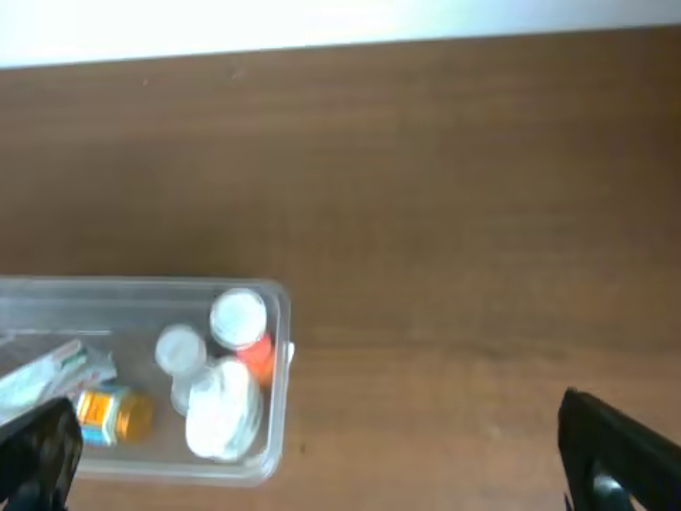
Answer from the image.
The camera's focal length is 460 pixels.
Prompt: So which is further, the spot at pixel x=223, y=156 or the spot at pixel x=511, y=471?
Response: The spot at pixel x=223, y=156.

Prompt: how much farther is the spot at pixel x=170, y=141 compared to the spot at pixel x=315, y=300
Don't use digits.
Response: One hundred three millimetres.

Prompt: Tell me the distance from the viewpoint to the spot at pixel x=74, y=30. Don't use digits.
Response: Five hundred sixty-four millimetres.

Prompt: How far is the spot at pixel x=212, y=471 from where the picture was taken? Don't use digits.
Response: Two hundred seventy-five millimetres.

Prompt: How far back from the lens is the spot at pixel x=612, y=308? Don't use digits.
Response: Four hundred twenty-six millimetres.

